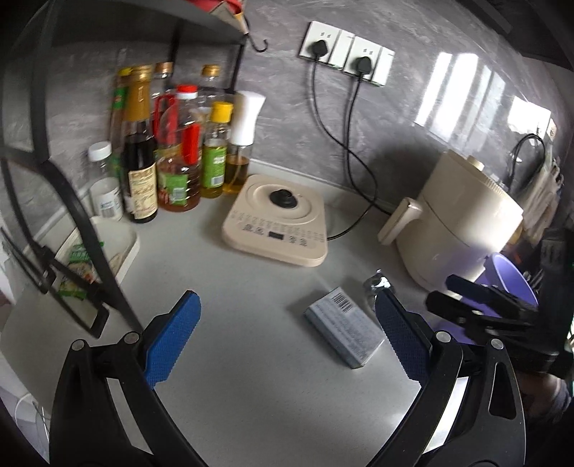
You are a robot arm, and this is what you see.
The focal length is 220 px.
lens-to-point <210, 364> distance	0.198 m.
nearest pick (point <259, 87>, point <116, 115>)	Point <116, 115>.
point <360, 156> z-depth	0.455 m.
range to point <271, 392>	0.192 m.
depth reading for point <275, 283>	0.310 m.
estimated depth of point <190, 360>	0.194 m.
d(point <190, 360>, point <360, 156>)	0.485 m.
